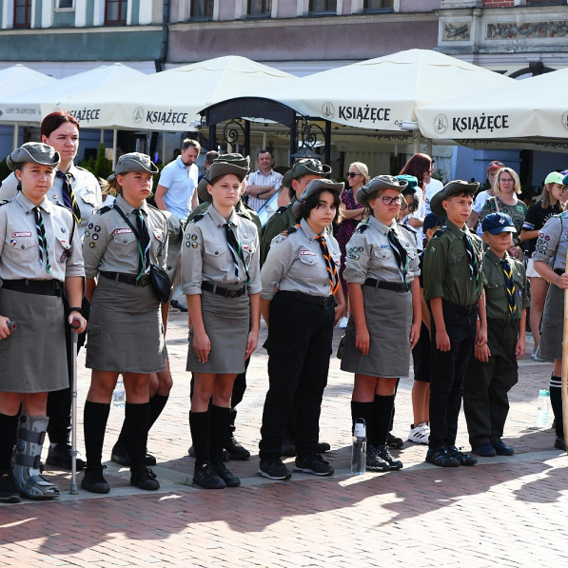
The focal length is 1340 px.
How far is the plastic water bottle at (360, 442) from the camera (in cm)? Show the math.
Opposite edges: (359, 418), (358, 474)
Actual span ≈ 33.9 cm
Span in pixels = √((359 − 358)² + (474 − 418)²) = 56 px
Distance from the camera = focal length × actual span ÷ span in pixels = 1340 × 33.9 ÷ 56 = 811.2 cm
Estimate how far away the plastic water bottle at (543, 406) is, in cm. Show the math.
Opposite edges: (545, 389), (541, 428)
Actual span ≈ 29.4 cm
Span in pixels = √((545 − 541)² + (428 − 389)²) = 39 px
Distance from the camera = focal length × actual span ÷ span in pixels = 1340 × 29.4 ÷ 39 = 1010.2 cm
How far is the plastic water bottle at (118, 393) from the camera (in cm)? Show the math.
Opposite edges: (120, 376), (116, 407)
Actual span ≈ 18.2 cm
Span in pixels = √((120 − 116)² + (407 − 376)²) = 31 px
Distance from the camera = focal length × actual span ÷ span in pixels = 1340 × 18.2 ÷ 31 = 786.7 cm
